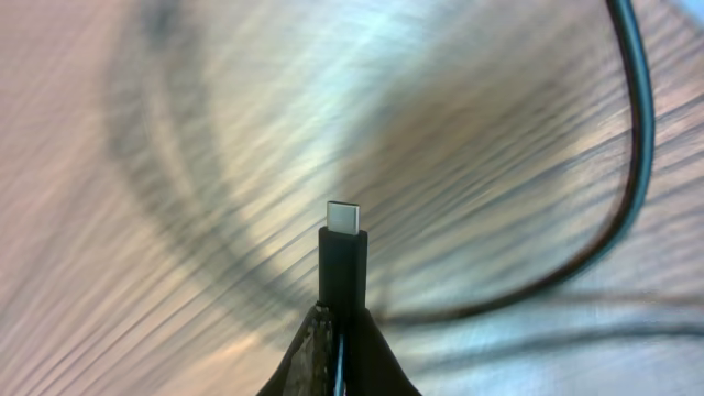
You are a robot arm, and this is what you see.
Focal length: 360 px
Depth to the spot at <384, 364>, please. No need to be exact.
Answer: Depth: 64 millimetres.
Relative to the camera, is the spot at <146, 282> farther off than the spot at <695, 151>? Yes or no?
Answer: Yes.
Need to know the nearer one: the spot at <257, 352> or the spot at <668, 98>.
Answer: That would be the spot at <668, 98>.
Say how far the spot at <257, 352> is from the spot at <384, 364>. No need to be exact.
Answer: Roughly 155 millimetres.
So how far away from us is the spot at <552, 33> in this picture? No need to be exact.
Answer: It's roughly 126 millimetres from the lens.
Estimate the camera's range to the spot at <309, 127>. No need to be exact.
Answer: I'd estimate 155 millimetres.
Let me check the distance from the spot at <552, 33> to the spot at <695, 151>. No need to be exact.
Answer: Just about 66 millimetres.
